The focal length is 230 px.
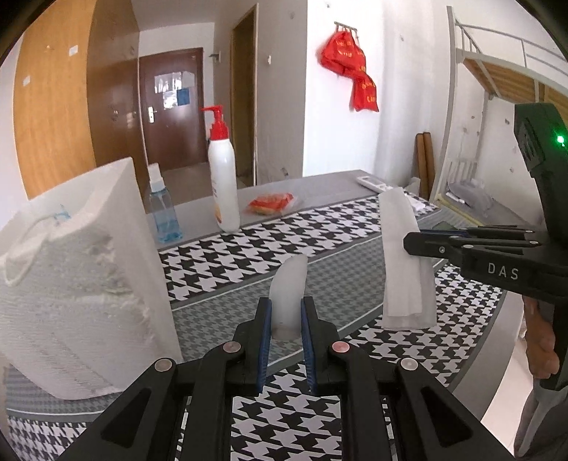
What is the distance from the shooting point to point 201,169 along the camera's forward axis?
10.584 feet

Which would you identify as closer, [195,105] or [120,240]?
[120,240]

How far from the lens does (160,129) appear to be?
2.928 metres

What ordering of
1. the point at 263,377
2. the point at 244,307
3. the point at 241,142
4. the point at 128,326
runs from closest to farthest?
the point at 263,377
the point at 128,326
the point at 244,307
the point at 241,142

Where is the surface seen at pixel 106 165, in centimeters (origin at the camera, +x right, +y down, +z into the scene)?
(-19.5, -7.6, 18.5)

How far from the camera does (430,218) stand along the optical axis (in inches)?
16.79

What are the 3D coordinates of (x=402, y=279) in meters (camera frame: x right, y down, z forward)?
(0.093, 0.037, 0.157)

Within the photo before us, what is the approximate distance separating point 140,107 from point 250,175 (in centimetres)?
214.9

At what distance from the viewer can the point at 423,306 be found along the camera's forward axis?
140 mm

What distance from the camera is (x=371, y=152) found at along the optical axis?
167.8cm

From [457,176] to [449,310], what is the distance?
1.664m

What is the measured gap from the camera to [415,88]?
1.545 m

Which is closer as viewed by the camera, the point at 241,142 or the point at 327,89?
the point at 327,89

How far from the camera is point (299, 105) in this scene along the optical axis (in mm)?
1299

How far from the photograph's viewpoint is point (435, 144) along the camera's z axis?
6.317ft

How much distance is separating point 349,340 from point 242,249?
0.196 m

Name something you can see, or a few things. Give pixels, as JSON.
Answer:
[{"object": "large white tissue pack", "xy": [74, 283]}]

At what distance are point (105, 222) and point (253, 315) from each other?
17.9 centimetres
